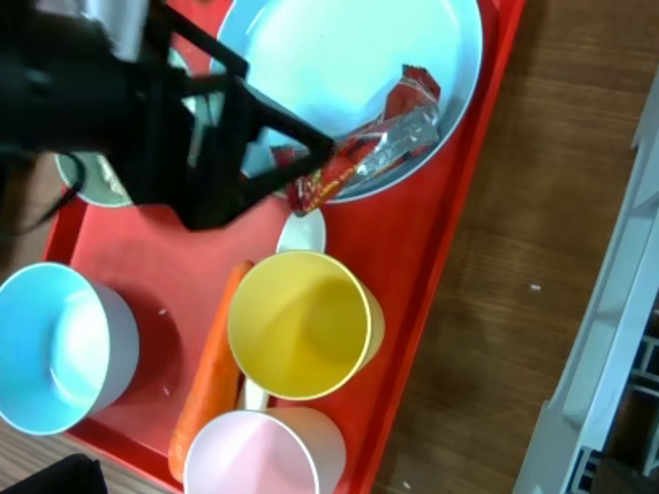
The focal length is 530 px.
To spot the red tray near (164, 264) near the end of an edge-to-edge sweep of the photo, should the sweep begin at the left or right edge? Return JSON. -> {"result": "right"}
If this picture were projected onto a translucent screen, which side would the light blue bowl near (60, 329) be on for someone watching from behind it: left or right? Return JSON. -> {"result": "right"}
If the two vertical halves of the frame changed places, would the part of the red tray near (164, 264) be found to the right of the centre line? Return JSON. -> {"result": "yes"}
